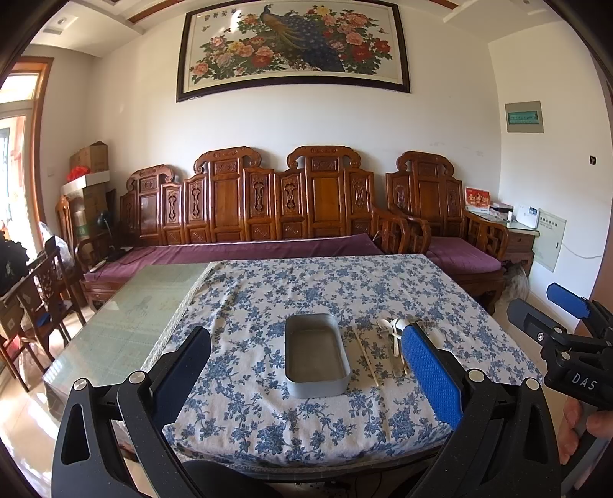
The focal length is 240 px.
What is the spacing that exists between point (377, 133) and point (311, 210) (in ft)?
2.559

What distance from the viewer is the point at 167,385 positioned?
0.070 meters

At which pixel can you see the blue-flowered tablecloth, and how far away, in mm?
(306, 290), 774 mm

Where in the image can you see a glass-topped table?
(126, 317)

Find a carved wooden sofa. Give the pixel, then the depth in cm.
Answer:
(261,214), 161.4 cm

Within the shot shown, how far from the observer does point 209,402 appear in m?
0.376

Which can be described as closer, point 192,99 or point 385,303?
point 385,303

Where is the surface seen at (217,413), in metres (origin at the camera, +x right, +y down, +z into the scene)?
(-0.168, 0.288, 0.354)

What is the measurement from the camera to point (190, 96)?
1.337 metres

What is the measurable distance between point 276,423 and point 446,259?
1216 millimetres

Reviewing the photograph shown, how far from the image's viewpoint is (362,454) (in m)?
0.293

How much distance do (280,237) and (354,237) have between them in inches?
20.44

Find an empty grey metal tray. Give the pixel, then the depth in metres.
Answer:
[315,356], 0.504 metres

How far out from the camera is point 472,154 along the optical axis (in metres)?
1.529

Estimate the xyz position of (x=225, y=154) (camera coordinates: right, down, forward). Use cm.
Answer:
(-58.5, -76.7, 151.8)

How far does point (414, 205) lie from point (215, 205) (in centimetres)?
147.9

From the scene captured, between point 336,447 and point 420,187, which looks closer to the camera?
point 336,447

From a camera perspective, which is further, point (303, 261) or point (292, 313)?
point (303, 261)

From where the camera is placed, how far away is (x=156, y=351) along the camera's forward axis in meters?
0.487

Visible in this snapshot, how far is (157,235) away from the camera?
1.616m

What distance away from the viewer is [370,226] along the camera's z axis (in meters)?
1.631
